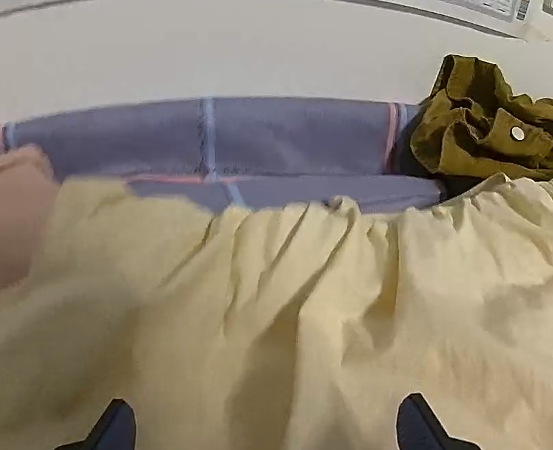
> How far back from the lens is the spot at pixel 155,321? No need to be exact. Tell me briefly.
From the viewpoint of this photo, the spot at pixel 155,321 is 14 cm away.
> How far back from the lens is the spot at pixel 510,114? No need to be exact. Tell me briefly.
From the viewpoint of this photo, the spot at pixel 510,114 is 30 cm away.
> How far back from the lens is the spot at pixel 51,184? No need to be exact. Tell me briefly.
From the viewpoint of this photo, the spot at pixel 51,184 is 23 cm away.
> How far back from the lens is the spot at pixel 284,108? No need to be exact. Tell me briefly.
From the viewpoint of this photo, the spot at pixel 284,108 is 33 cm away.
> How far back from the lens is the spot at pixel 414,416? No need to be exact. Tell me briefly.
From the viewpoint of this photo, the spot at pixel 414,416 is 9 cm away.
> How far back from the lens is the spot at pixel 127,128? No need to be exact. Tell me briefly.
From the viewpoint of this photo, the spot at pixel 127,128 is 30 cm away.
